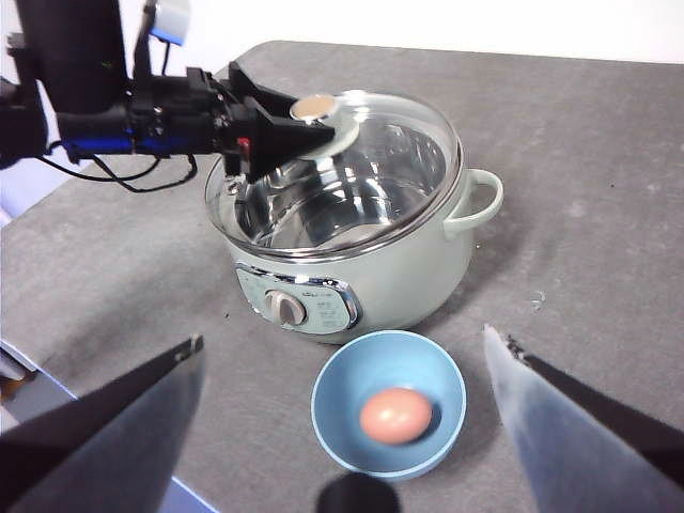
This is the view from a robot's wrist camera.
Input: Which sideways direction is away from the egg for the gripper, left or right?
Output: left
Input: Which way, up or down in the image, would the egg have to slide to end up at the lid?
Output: up
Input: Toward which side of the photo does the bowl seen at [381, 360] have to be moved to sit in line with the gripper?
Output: left
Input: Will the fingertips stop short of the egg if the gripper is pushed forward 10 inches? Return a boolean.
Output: false
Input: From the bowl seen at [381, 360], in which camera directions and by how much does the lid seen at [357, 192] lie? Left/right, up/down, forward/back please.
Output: left by 0.7 inches, up by 6.4 inches and forward by 4.4 inches
